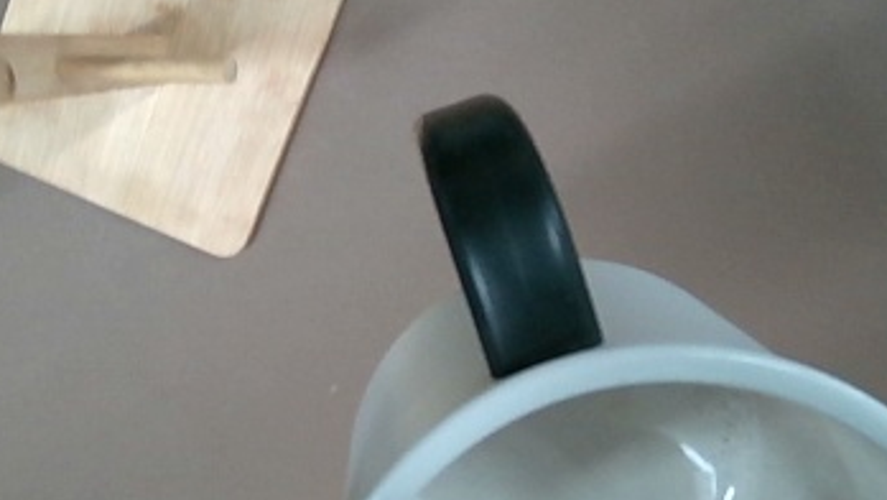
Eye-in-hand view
Judging from the image, the black handle is about four centimetres long.
In this photo, of the cup and the black handle, the more distant one is the cup.
The straight-line distance between the cup at pixel [620, 491] and the black handle at pixel [505, 225] is ten centimetres.
